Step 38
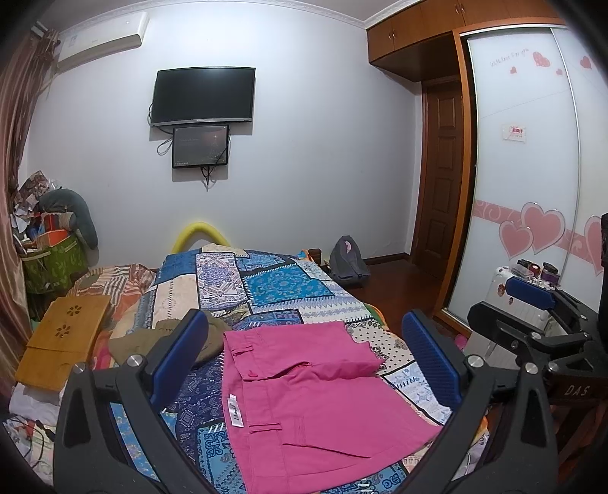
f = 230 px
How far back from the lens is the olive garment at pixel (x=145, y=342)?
464mm.
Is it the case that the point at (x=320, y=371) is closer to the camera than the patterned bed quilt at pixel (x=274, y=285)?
Yes
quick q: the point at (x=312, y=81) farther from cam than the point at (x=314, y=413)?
Yes
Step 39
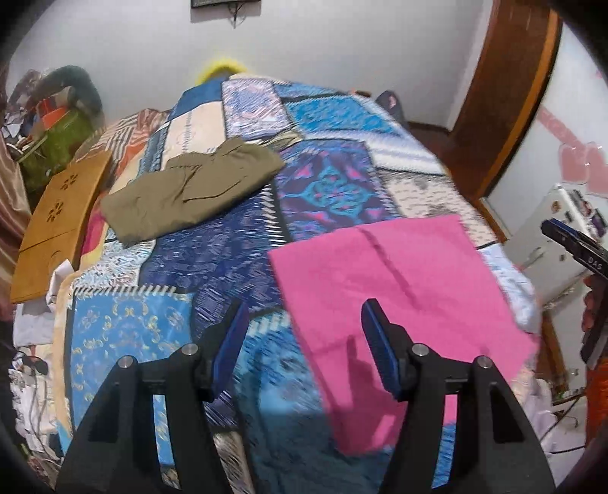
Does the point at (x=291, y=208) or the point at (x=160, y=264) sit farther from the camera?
The more distant is the point at (x=291, y=208).
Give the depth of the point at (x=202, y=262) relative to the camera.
I'd say 286mm.
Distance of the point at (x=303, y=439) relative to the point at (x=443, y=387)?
Roughly 130mm.
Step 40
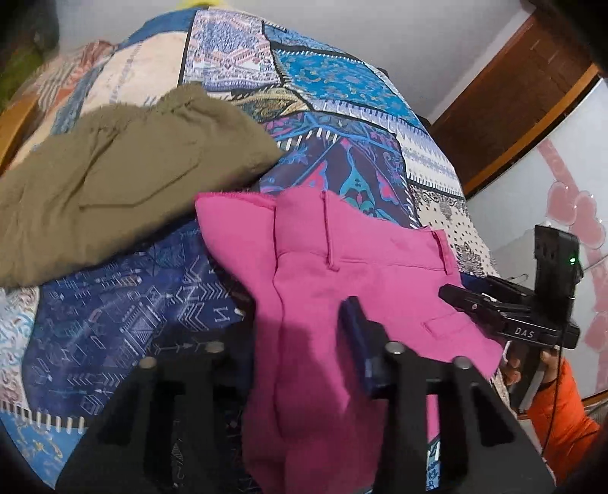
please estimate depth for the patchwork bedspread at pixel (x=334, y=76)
The patchwork bedspread at pixel (x=334, y=76) sits about 333mm away.
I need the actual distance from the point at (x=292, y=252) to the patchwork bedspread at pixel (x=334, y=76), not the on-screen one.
It's about 376mm.
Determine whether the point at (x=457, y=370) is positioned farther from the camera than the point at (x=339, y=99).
No
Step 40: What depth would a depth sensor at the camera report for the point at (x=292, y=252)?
Approximately 118mm.
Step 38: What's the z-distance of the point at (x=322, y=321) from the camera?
Maybe 626mm.
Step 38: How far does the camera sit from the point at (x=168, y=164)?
Around 1368mm.
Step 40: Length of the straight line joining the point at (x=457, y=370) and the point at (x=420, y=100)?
That's roughly 2318mm.
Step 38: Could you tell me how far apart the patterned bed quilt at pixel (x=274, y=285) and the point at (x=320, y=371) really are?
Estimated: 433mm.
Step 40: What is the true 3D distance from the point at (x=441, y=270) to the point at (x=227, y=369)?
They're about 199mm apart.
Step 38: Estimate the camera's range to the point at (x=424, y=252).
Approximately 2230mm.
